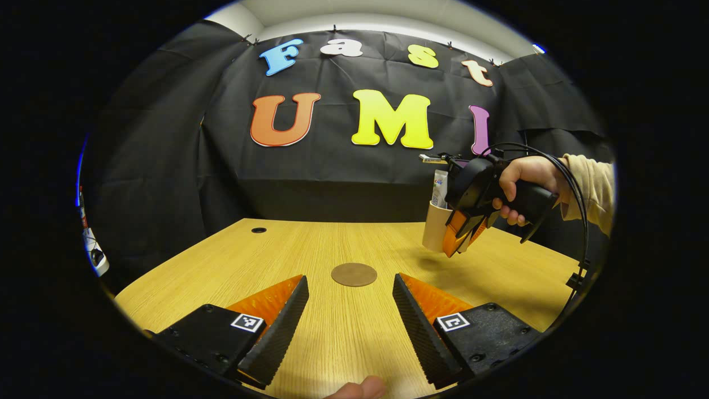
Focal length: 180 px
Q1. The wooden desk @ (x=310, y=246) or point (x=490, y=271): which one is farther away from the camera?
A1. the wooden desk @ (x=310, y=246)

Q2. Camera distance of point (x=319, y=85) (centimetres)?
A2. 64 centimetres

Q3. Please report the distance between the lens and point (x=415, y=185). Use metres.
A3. 0.71 metres

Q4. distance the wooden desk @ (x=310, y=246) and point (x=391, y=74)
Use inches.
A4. 36 inches

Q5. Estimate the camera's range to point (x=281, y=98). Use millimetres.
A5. 614 millimetres

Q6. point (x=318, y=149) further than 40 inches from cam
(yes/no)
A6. no

